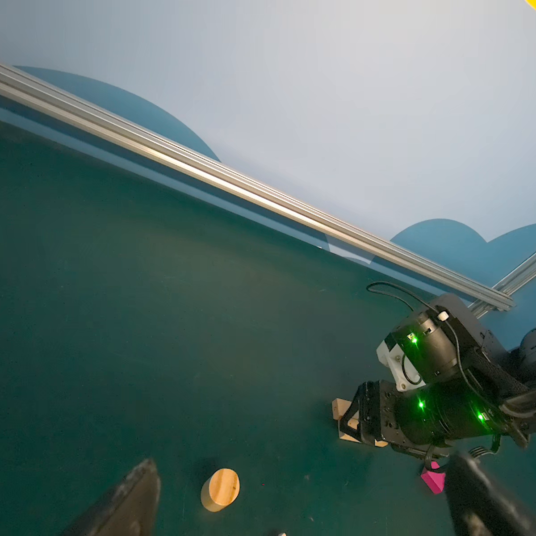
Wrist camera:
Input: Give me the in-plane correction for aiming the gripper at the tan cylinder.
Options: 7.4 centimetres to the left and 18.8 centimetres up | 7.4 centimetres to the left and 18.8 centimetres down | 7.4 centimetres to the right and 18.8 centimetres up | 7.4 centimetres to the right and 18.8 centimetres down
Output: 7.4 centimetres to the left and 18.8 centimetres down
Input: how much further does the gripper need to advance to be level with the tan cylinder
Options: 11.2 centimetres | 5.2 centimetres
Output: 11.2 centimetres
